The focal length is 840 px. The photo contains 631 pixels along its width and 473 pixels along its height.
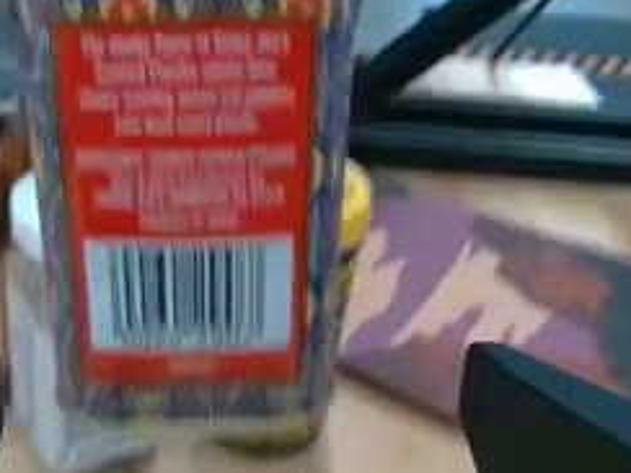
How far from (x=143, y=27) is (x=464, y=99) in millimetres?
482

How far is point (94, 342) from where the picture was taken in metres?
0.122

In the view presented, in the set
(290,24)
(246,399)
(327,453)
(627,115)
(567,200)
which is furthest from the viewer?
(627,115)

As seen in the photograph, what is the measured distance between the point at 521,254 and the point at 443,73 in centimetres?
22.7

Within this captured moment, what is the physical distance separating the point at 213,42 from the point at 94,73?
16 millimetres

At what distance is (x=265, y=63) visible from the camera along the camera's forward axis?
0.108 meters

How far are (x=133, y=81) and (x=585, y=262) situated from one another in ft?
1.189

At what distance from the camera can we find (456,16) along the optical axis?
47.0 centimetres

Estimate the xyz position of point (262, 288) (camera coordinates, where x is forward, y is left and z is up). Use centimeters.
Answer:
(12.2, 0.8, -0.7)

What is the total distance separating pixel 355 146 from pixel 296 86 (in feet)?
1.301

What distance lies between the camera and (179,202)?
0.374ft

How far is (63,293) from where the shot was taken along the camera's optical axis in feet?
0.391

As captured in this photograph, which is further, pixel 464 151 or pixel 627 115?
pixel 627 115

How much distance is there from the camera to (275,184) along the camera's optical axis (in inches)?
4.53

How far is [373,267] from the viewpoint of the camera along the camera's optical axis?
1.345ft

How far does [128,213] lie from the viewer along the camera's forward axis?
11.3cm

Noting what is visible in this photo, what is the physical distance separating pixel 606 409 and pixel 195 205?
56 mm

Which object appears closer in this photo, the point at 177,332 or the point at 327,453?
the point at 177,332

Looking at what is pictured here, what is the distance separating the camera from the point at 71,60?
0.339 feet

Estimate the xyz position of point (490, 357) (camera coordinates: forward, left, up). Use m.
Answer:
(0.108, -0.021, -0.015)

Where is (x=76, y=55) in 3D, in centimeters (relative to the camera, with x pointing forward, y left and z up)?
(10.3, 3.0, 2.3)

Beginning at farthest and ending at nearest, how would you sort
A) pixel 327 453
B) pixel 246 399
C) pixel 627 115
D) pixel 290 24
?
1. pixel 627 115
2. pixel 327 453
3. pixel 246 399
4. pixel 290 24
